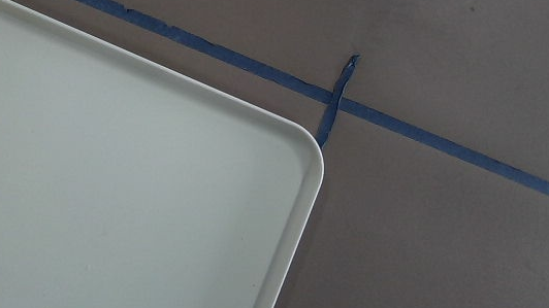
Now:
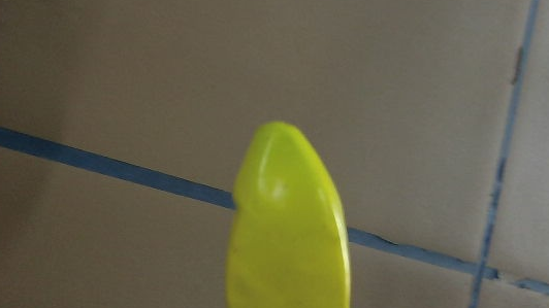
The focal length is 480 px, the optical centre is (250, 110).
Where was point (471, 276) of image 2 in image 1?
out of view
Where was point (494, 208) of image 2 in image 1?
out of view
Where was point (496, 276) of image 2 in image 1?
out of view
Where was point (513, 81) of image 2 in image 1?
out of view
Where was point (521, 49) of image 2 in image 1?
out of view
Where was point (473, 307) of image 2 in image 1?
out of view
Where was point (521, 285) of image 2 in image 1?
out of view
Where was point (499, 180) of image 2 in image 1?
out of view
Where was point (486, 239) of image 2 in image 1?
out of view
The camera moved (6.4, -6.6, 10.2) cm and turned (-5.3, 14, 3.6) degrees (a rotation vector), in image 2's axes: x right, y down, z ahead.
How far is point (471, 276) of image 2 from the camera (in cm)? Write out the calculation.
In image 1: out of view, so can't triangulate
Depth ≈ 35.7 cm
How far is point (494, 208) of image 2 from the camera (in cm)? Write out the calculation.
In image 1: out of view, so can't triangulate
Depth ≈ 36.6 cm
